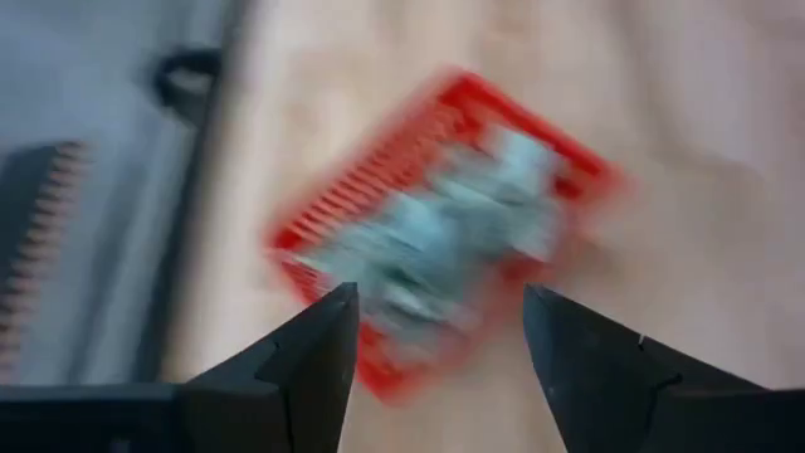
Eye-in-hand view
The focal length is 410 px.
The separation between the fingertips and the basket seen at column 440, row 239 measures 8 cm.
